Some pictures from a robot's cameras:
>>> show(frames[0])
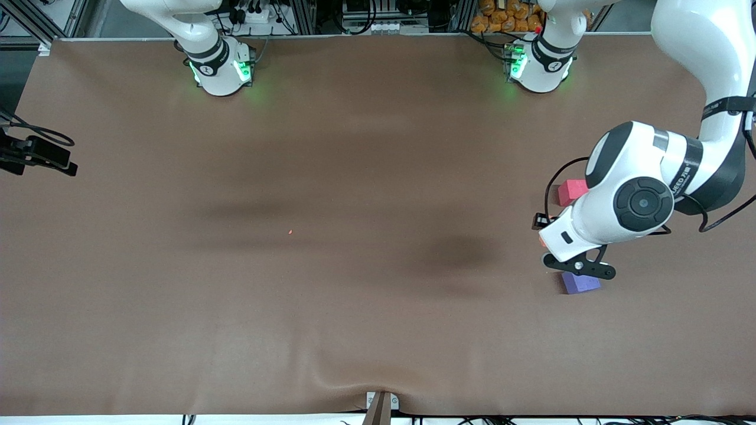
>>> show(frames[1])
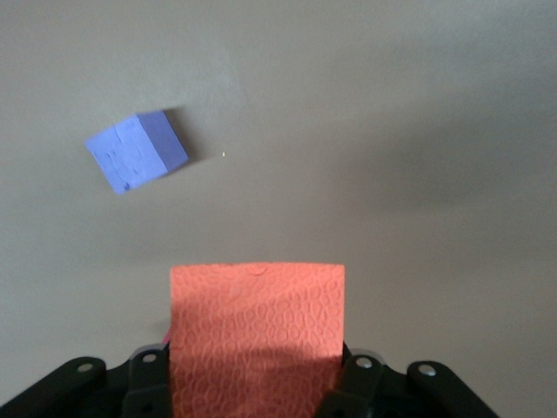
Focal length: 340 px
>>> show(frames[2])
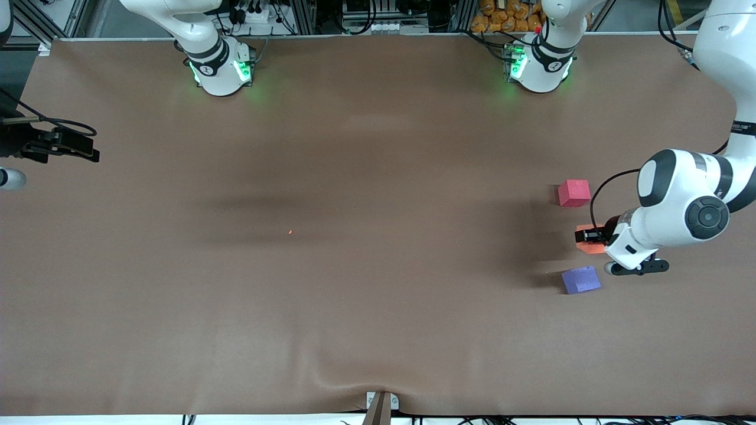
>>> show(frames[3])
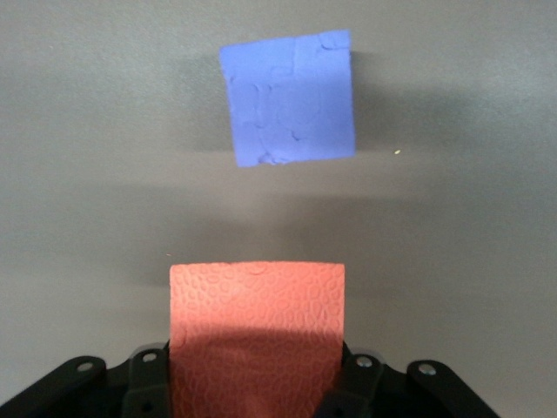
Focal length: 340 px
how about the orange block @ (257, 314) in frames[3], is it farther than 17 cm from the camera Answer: No
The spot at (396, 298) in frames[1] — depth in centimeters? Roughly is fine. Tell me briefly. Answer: That's 42 cm.
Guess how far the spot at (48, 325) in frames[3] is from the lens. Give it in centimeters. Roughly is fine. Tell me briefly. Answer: 29 cm, roughly.
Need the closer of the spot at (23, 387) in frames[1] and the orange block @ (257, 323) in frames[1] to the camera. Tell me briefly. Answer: I'd say the orange block @ (257, 323) in frames[1].
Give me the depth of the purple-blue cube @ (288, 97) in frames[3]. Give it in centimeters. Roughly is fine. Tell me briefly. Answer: 17 cm.
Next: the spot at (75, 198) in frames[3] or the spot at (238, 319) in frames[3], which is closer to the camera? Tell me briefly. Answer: The spot at (238, 319) in frames[3] is nearer.
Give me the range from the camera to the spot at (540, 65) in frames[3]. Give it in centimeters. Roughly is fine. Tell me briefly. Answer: Estimated at 21 cm.
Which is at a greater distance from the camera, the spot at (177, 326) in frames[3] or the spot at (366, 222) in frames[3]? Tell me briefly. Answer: The spot at (366, 222) in frames[3] is deeper.
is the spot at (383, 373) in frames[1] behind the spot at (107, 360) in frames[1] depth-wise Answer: No
